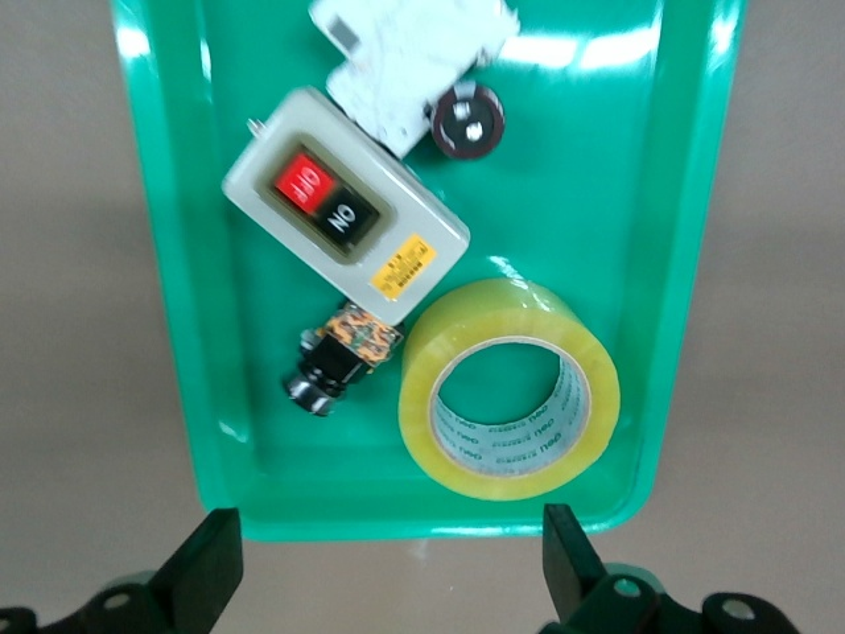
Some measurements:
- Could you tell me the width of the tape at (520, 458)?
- About 11 cm.
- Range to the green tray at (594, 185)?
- About 26 cm.
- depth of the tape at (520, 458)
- About 28 cm.
